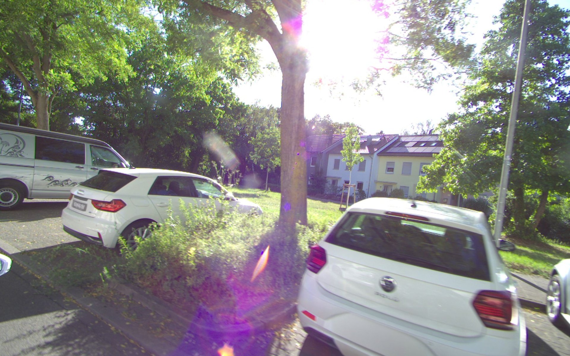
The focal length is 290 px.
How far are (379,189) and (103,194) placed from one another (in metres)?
35.8

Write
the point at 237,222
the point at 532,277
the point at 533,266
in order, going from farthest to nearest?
the point at 533,266, the point at 532,277, the point at 237,222

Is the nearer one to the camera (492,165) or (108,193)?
(108,193)

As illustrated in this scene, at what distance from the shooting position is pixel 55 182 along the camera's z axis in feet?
25.6

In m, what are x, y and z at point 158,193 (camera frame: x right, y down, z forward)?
(-2.18, 0.12, 5.00)

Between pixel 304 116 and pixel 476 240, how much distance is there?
378 centimetres

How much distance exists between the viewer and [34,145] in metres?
6.95

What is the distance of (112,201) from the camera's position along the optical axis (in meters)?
4.33

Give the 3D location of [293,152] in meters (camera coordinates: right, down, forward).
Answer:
(0.13, -0.57, 5.25)

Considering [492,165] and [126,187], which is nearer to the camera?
[126,187]

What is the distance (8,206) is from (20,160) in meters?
1.21

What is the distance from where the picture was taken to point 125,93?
98.8ft

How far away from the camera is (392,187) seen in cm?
3725

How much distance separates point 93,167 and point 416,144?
1407 inches

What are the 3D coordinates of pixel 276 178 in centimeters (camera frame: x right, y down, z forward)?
(-155, -126, 4812)

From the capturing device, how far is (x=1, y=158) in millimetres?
6926

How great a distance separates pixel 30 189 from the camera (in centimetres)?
711

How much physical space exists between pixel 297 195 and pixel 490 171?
10636 mm

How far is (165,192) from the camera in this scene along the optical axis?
5053 millimetres

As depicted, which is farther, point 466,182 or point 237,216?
point 466,182

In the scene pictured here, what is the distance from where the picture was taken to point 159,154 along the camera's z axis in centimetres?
4272

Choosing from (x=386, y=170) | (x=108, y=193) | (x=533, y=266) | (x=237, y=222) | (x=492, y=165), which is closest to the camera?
(x=108, y=193)

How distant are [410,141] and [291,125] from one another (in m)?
36.4
